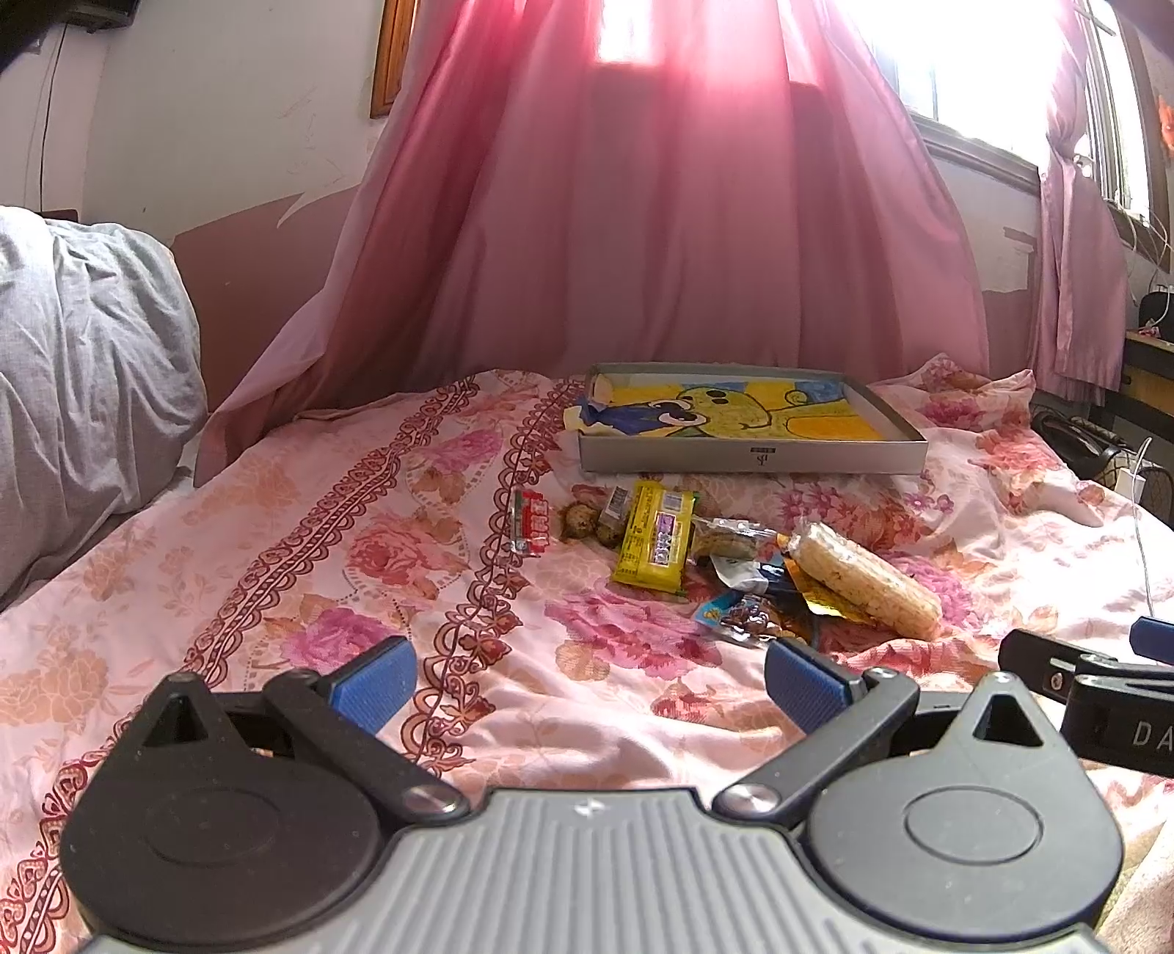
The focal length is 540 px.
**Question:** In a mirror-image copy of the picture, is the small red packet @ (531, 518) farther left than the long rice cracker bar @ (863, 575)?
(a) no (b) yes
**Answer:** (a)

**Question:** If the gripper drifted off the small red packet @ (531, 518) and ended up over the long rice cracker bar @ (863, 575), which way did it drift, left or right?
(a) right (b) left
**Answer:** (a)

